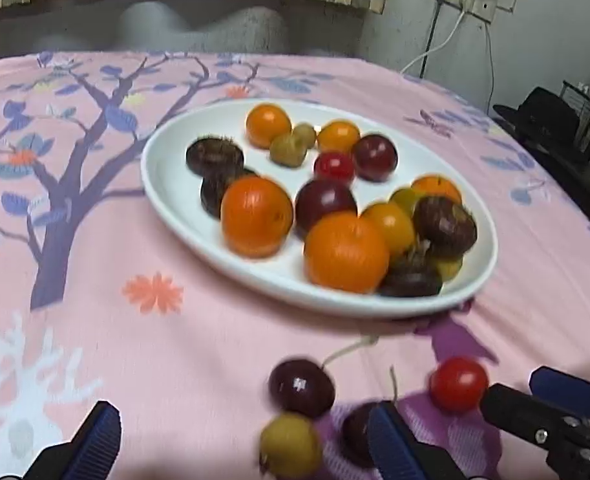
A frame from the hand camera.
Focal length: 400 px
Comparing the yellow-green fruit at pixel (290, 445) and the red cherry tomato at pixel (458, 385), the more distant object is the red cherry tomato.
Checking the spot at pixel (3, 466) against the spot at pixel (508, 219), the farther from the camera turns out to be the spot at pixel (508, 219).
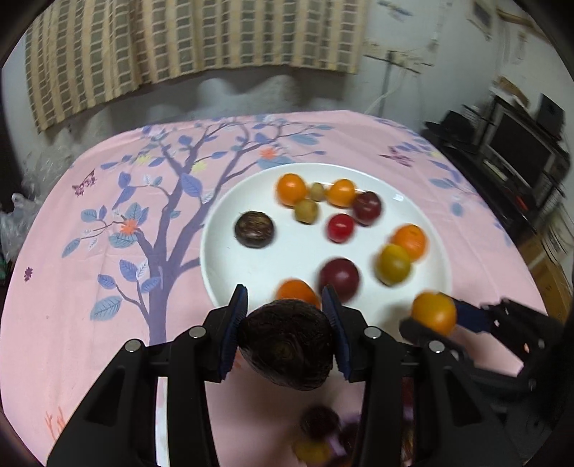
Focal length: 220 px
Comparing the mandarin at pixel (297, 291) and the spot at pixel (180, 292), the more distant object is the spot at pixel (180, 292).
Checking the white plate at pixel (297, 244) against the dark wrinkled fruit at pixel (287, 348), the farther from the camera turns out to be the white plate.
